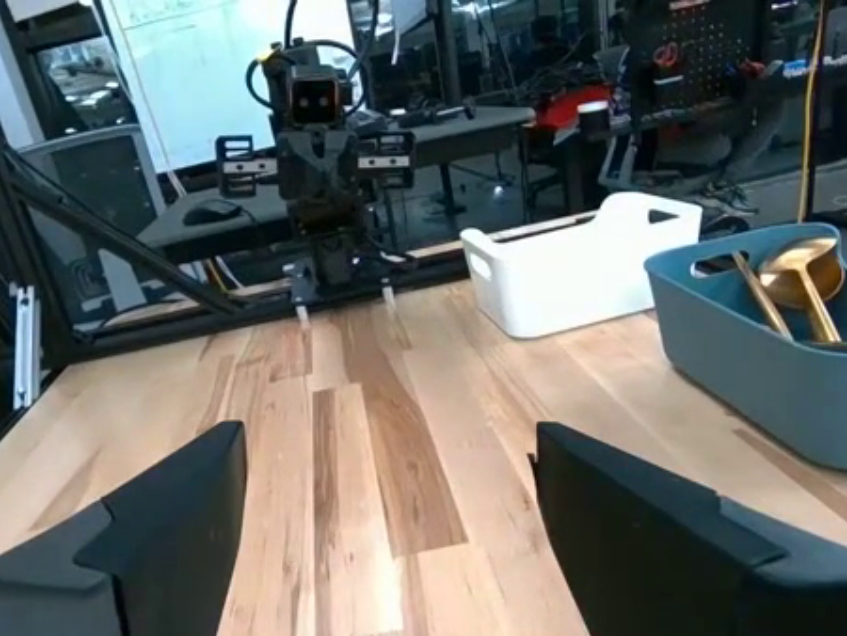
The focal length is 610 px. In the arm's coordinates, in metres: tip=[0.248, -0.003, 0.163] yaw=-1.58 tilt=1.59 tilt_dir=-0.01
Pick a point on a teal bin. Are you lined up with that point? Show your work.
Teal bin: pixel (840, 405)
Where the gripper would land if lowered vertically: below the image
Error right in the image ≈ 0.217 m
Error up in the image ≈ 0.177 m
Image right, in the arm's axes = (cos(yaw), sin(yaw)) = (cos(-1.58), sin(-1.58)) = (-0.009, -1.000)
Image up, in the arm's axes = (-sin(yaw), cos(yaw)) = (1.000, -0.009)
Move = error right × image right + error up × image up = 0.217 × (-0.009, -1.000) + 0.177 × (1.000, -0.009) = (0.175, -0.219) m
Goal = tip + move = (0.248, -0.003) + (0.175, -0.219) = (0.423, -0.222) m
Distance to move = √(0.175² + (-0.219)²) = 0.280 m
Lined up (within 0.02 m)? 0.280 ≥ 0.02, so no
